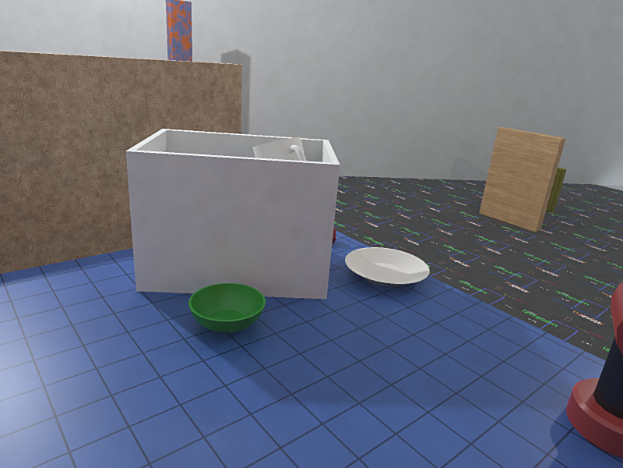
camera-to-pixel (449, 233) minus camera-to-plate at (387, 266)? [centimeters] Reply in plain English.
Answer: The gap is 198.7 centimetres.
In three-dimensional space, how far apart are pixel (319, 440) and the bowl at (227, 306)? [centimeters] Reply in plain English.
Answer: Roughly 27.1 centimetres in a straight line.
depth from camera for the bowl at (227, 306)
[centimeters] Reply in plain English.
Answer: Somewhere near 67.9 centimetres.
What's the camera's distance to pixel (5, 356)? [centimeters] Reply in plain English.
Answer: The depth is 55.0 centimetres.
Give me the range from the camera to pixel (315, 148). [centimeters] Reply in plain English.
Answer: The depth is 83.7 centimetres.
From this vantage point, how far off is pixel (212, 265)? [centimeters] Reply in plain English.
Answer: Roughly 70.6 centimetres.
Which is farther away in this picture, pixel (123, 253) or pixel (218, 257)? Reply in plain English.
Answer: Looks like pixel (123, 253).
